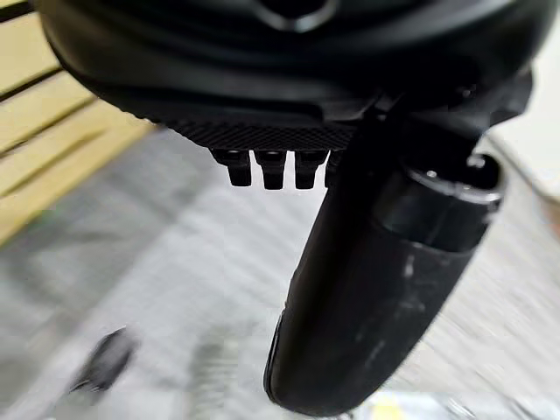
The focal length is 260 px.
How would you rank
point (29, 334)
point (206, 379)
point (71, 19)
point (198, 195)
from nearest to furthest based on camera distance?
point (71, 19) → point (29, 334) → point (206, 379) → point (198, 195)

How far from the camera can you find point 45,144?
42.0 centimetres

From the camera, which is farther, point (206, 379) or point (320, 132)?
point (206, 379)

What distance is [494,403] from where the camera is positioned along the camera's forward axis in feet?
3.601

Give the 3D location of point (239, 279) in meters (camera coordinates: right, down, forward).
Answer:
(-0.151, 0.167, 0.756)

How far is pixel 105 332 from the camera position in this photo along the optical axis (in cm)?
55.9

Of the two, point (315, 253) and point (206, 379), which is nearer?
point (315, 253)

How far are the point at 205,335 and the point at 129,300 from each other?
19.3cm

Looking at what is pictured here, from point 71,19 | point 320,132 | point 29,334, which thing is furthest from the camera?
point 29,334

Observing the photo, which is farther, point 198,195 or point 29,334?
point 198,195

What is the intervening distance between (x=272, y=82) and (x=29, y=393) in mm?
715

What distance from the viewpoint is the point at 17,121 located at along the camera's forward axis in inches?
13.45

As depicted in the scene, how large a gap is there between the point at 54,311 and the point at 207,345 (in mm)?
319

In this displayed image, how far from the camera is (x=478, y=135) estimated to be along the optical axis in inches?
2.02

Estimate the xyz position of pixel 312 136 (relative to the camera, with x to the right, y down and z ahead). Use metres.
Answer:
(0.005, -0.023, 0.071)

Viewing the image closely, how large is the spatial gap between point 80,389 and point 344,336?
0.680m

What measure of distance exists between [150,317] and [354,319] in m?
0.678

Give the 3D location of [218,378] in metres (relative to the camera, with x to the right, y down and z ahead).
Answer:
(-0.177, 0.376, 0.636)

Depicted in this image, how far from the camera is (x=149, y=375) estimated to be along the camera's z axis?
571 mm

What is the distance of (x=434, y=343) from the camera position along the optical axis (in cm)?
106.0

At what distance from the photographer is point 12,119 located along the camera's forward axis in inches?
13.05

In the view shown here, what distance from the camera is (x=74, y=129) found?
463mm

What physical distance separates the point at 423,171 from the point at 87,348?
0.706m
